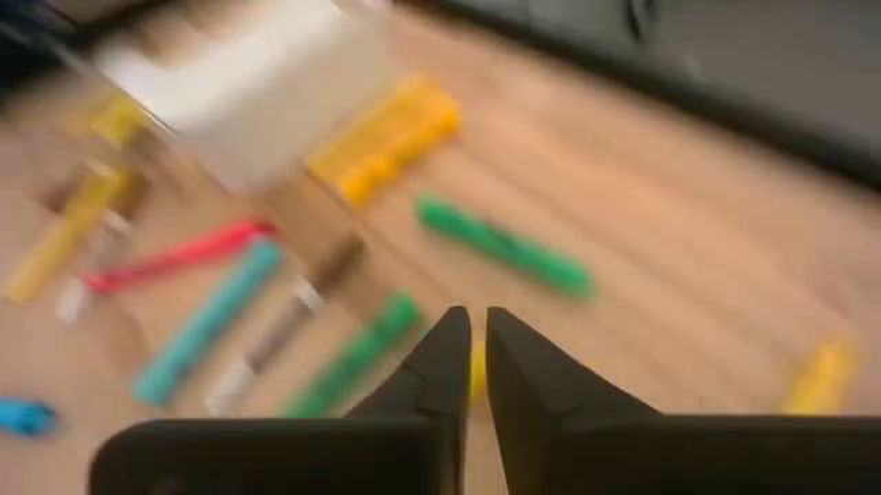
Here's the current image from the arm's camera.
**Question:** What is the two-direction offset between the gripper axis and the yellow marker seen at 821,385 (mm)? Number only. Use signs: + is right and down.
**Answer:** [+174, +80]

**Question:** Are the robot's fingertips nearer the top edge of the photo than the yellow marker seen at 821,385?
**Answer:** yes

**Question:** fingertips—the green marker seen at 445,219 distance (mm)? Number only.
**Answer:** 193

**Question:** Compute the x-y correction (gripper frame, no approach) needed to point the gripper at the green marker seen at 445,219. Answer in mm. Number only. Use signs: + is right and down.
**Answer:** [-5, +30]

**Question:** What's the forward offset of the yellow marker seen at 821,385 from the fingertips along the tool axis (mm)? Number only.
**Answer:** 81

